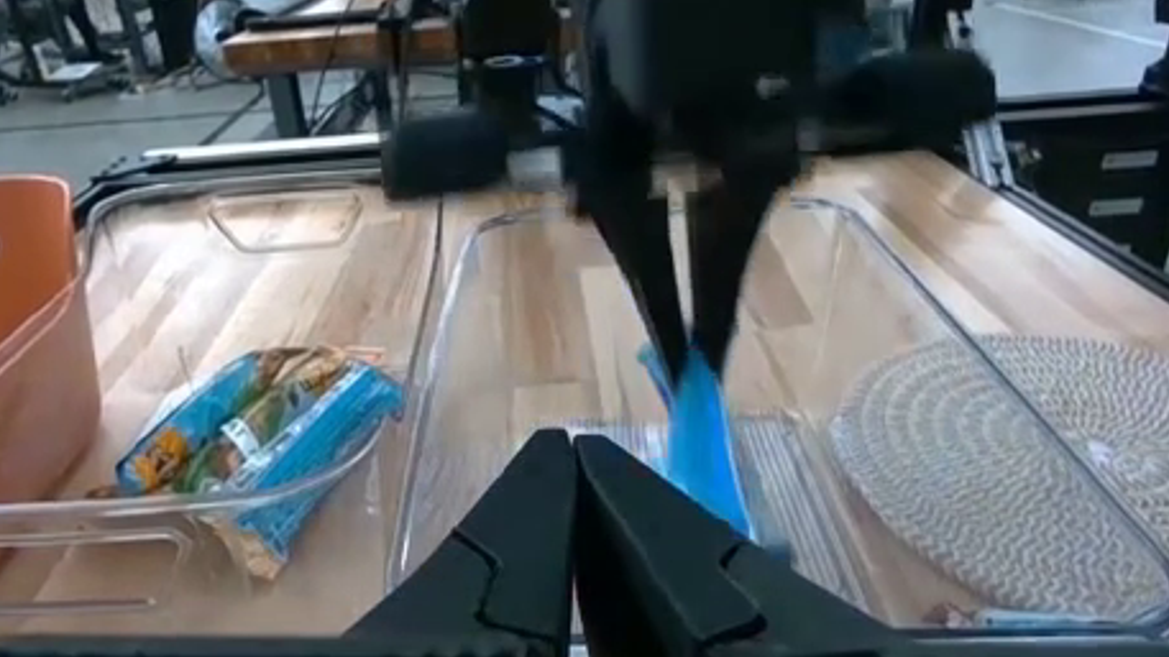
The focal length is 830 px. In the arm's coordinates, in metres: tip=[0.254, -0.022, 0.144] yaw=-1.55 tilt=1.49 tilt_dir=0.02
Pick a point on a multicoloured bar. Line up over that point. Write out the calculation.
Multicoloured bar: at (251, 451)
Going straight down, the gripper lands: below the picture
Error right in the picture ≈ -0.131 m
Error up in the picture ≈ 0.210 m
Picture right, in the arm's axes = (cos(yaw), sin(yaw)) = (cos(-1.55), sin(-1.55)) = (0.021, -1.000)
Picture up, in the arm's axes = (-sin(yaw), cos(yaw)) = (1.000, 0.021)
Move = error right × picture right + error up × picture up = -0.131 × (0.021, -1.000) + 0.210 × (1.000, 0.021) = (0.207, 0.135) m
Target = tip + move = (0.254, -0.022) + (0.207, 0.135) = (0.461, 0.113) m
Distance to move = √(0.207² + 0.135²) = 0.247 m
Lined up to begin with (within 0.02 m)? 0.247 ≥ 0.02, so no
